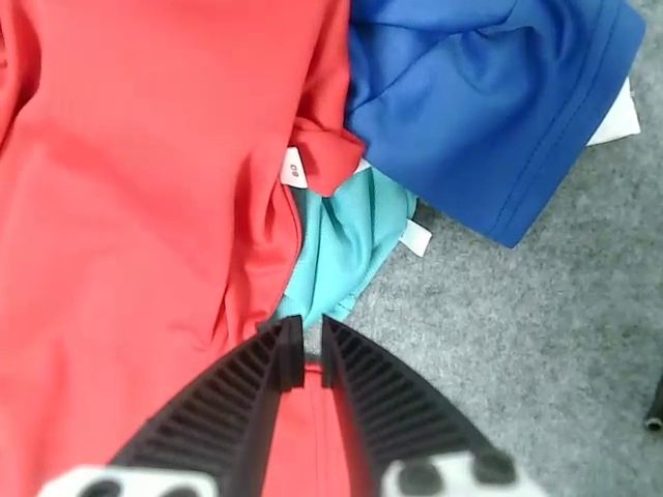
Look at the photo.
Question: distance the point at x=457, y=432 and the red shirt at pixel x=136, y=207
(Unit: centimetres) Answer in JSON.
Answer: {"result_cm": 13.5}

Question: Which is closer to the camera if you compare the red shirt at pixel x=136, y=207 and the point at x=265, y=90? Answer in JSON.
Answer: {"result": "point at x=265, y=90"}

Question: Camera-to-point at x=46, y=350 range? (Unit: centimetres) Answer in JSON.
Answer: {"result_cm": 20.6}

Question: At what distance from the camera does the point at x=500, y=99 appear? (Unit: centimetres) Answer in JSON.
Answer: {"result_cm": 18.0}

Question: How much distance separates the camera from the point at x=420, y=56? (Unit: centimetres) Answer in JSON.
Answer: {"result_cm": 18.4}

